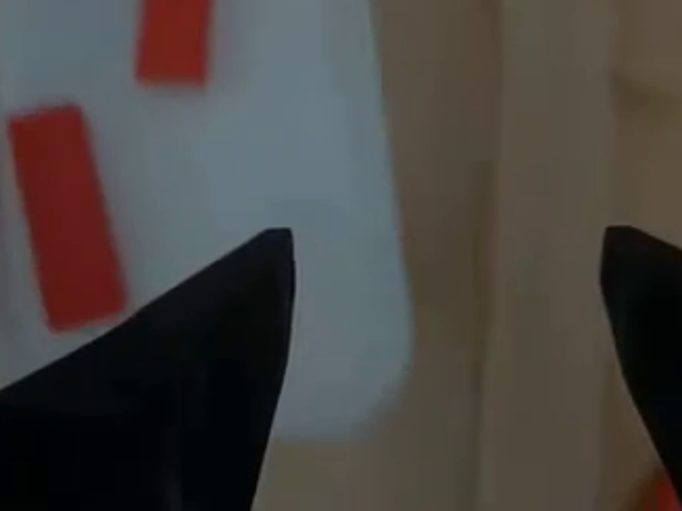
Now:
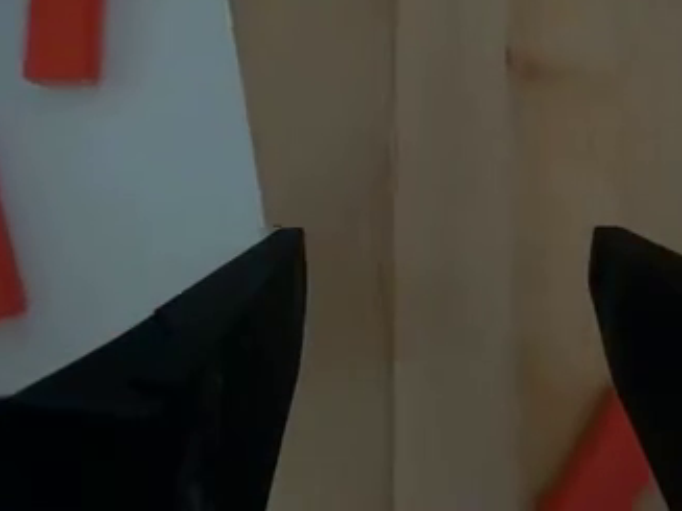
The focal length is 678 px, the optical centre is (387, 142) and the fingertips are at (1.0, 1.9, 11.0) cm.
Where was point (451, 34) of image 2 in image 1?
[556, 49]
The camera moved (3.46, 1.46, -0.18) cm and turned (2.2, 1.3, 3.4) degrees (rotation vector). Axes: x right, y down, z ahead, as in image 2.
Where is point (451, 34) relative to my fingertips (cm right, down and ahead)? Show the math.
In image 1: (556, 49)
Lens distortion: small
With the camera's turn undone = (556, 49) rotated by (-2.2, -1.3, -3.4) degrees = (534, 67)
Parallax in x = 534 - 451 = 83 px
Pixels from centre = 534 - 387 = 147 px
Depth = (focal length * move right - pixels from centre * move ahead) / parallax = (678 * 3.46 - 147 * (-0.18)) / 83 = (2345.88 - (-26.46)) / 83 = 2372.34 / 83 = 28.6 cm
Right of the camera = (x - centre x) * depth / focal length = (451 - 387) * 28.6 / 678 = 2.7 cm
Down from the camera = (y - centre y) * depth / focal length = (34 - 142) * 28.6 / 678 = -4.6 cm
Offset = (right, down, depth) - fingertips = (2.7, -4.6, 28.6) - (1.0, 1.9, 11.0) = (1.7, -6.5, 17.6) cm
Between the fingers? no
